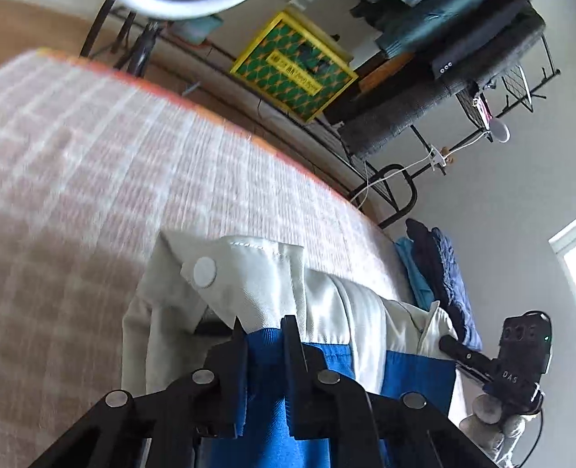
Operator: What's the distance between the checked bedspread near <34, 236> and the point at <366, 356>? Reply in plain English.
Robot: 27.8cm
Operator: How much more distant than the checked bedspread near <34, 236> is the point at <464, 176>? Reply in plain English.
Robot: Close to 123.6cm.
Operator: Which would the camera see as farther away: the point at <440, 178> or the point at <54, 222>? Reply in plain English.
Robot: That would be the point at <440, 178>.
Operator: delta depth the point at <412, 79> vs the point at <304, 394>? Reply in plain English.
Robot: About 69.5cm further away.
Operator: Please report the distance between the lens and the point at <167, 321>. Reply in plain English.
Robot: Somewhere near 13.2cm.
